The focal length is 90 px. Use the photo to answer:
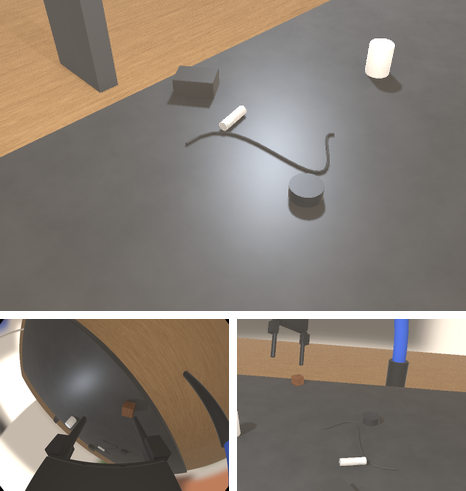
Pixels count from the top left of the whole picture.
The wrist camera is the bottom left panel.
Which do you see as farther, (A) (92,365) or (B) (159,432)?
(B) (159,432)

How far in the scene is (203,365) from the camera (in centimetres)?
52.0

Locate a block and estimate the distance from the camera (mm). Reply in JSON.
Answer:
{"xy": [128, 409], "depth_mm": 200}

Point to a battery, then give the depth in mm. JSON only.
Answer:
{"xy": [101, 448], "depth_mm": 520}

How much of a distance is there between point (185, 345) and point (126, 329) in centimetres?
63.6

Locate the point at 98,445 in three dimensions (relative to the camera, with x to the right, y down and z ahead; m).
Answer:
(-0.108, 0.266, 0.527)

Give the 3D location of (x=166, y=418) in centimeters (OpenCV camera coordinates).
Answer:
(77.9, 20.4, 115.4)

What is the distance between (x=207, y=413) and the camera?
0.769 meters

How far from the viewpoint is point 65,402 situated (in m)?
0.356

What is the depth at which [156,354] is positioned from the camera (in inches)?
28.42

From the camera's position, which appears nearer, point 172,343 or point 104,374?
point 104,374

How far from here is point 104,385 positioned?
220mm

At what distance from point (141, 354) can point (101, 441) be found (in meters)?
0.895

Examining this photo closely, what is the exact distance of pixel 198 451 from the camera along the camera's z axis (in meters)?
1.259

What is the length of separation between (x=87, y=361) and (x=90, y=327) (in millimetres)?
1046

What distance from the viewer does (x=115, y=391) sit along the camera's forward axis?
0.219 meters

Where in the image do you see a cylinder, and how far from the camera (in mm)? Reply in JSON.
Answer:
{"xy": [71, 421], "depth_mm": 386}

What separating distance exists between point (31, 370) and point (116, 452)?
76.1 cm

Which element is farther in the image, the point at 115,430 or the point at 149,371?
the point at 149,371

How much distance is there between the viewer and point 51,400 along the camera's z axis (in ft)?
1.392
